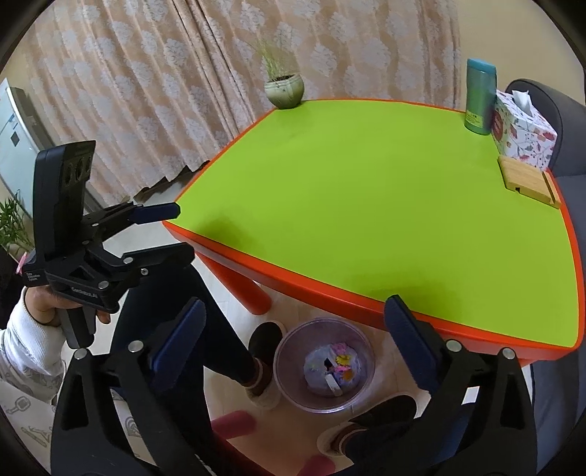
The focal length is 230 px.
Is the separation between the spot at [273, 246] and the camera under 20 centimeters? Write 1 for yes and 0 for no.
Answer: 0
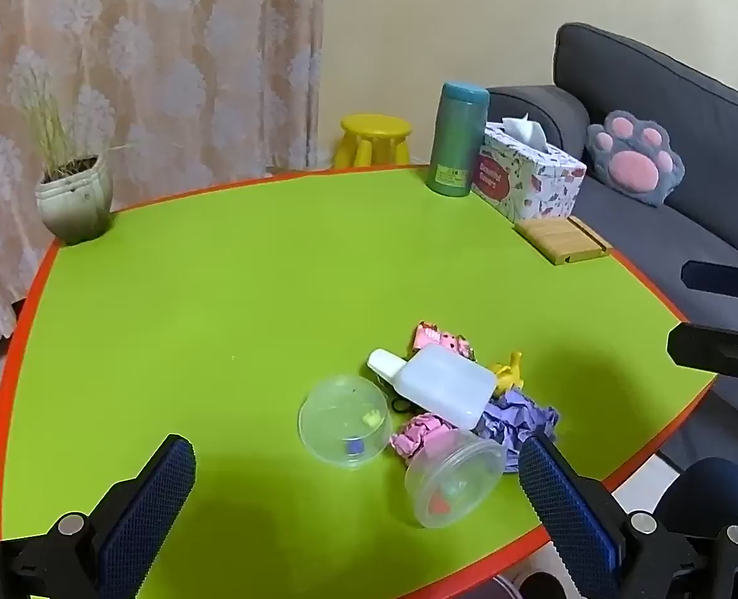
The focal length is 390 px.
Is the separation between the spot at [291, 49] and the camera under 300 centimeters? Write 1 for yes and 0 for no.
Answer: 1
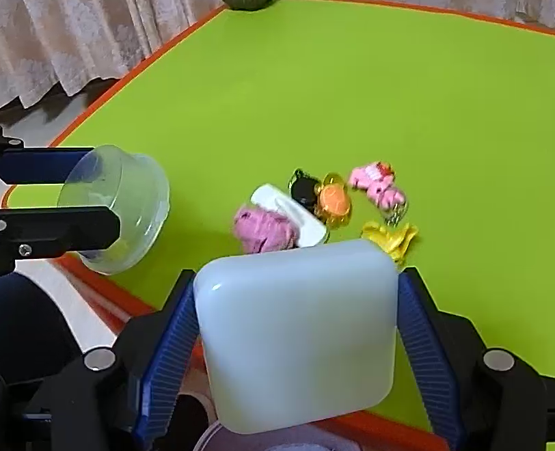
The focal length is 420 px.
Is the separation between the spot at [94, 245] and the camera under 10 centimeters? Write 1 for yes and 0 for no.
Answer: 0
